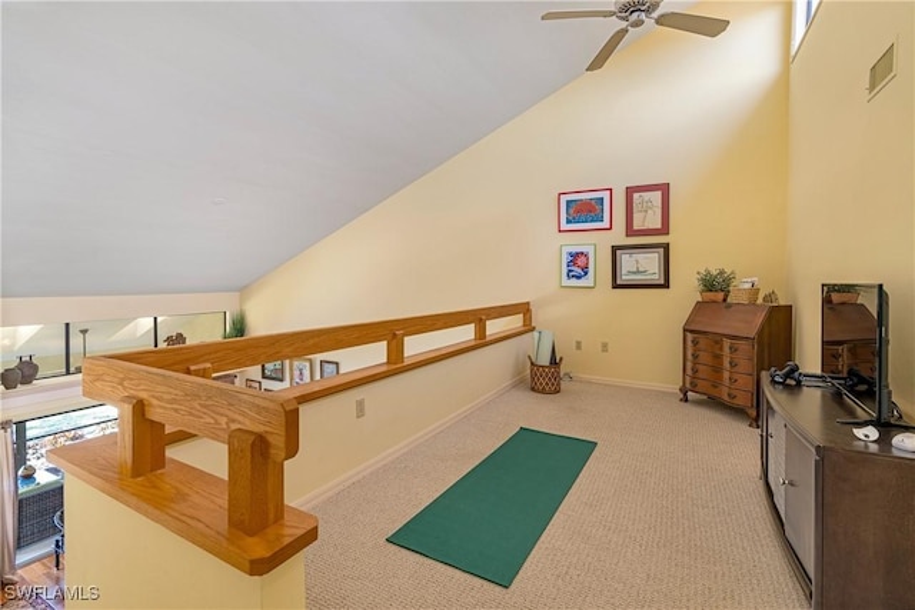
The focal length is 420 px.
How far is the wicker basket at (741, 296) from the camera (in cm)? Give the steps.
Opposite edges: (728, 295), (758, 296)
Physical size ≈ 25.7 cm
Apparent size = √((758 - 728)² + (296 - 295)²) = 30 px
Distance = focal length × physical size / apparent size = 420 × 25.7 / 30 = 359.8 cm
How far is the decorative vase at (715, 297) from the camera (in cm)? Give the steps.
Opposite edges: (699, 297), (727, 297)
Physical size ≈ 24.6 cm
Apparent size = 727 - 699 = 28 px
Distance = focal length × physical size / apparent size = 420 × 24.6 / 28 = 369.0 cm
